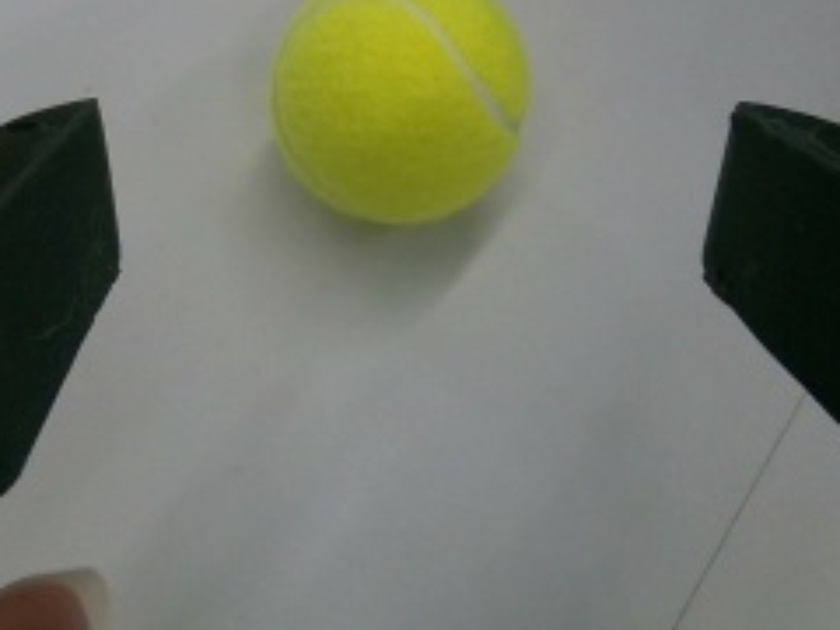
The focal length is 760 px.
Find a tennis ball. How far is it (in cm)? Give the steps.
Pixel: (404, 92)
Edge pixels: (278, 57), (519, 129)
Span in the image = √((519 - 278)² + (129 - 57)²) = 252 px
Real span ≈ 6.1 cm
Distance from the camera = focal length × real span / span in the image = 760 × 6.1 / 252 = 18.4 cm
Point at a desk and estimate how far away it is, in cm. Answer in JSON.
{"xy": [358, 456], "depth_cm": 18.5}
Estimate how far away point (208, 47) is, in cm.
23.6
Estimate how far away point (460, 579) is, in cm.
17.5
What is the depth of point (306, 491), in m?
0.18
